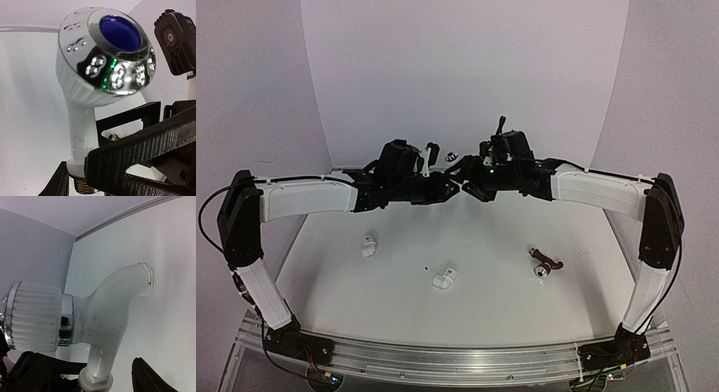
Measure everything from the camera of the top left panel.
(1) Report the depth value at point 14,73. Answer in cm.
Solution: about 30.0cm
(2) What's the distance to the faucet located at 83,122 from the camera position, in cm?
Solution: about 8.3cm
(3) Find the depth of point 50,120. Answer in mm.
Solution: about 315mm
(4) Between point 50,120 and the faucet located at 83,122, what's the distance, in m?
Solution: about 0.257m
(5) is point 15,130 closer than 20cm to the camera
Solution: no
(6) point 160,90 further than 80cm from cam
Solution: no
